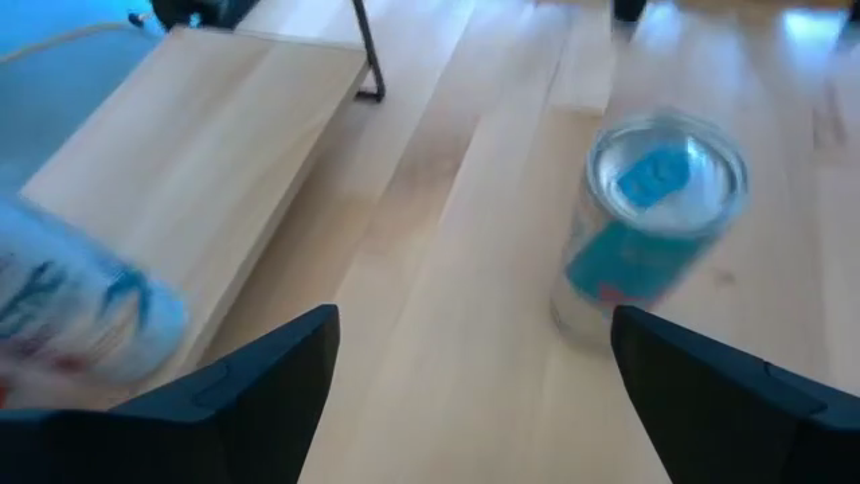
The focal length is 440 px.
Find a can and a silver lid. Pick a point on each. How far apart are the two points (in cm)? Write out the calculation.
Can: pixel (664, 179), depth ≈ 14.7 cm
Silver lid: pixel (696, 209), depth ≈ 14.2 cm
Gap across the image ≈ 1.3 cm
Depth gap = 14.7 − 14.2 = 0.5 cm
Total distance = √(gap across the image² + depth gap²) = √(1.3² + 0.5²) = 1.4 cm
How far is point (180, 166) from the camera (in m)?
0.302
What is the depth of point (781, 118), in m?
0.311
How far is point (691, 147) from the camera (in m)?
0.150
